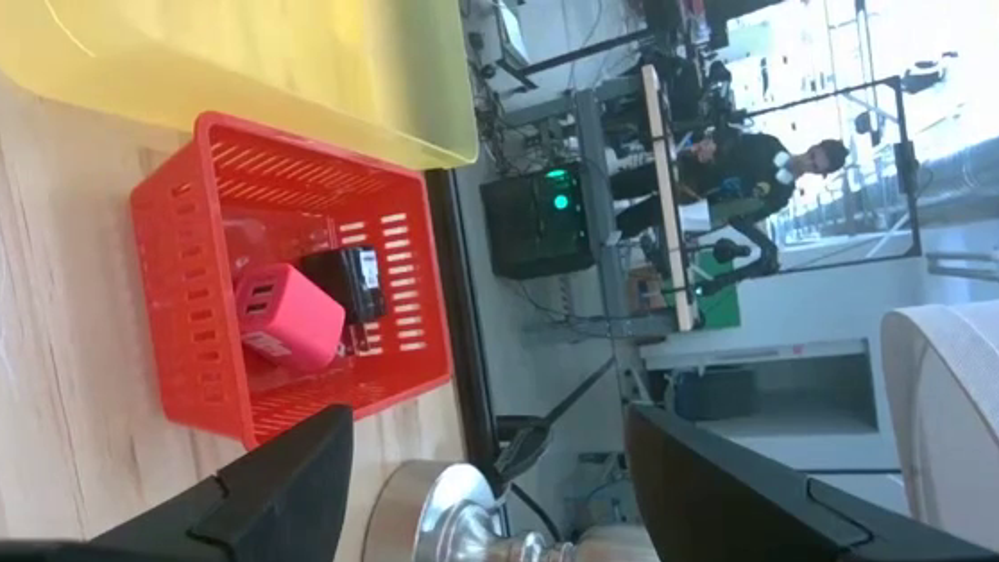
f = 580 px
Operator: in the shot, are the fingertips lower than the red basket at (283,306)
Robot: Yes.
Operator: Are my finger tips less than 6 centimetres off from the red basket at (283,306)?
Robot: No.
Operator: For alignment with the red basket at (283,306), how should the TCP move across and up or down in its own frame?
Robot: Left 7.4 centimetres / down 2.1 centimetres.
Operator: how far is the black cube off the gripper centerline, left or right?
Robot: Left 5.4 centimetres.
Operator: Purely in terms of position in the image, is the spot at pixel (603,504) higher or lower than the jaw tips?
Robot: Lower.
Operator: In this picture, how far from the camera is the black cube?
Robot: 28.6 centimetres.
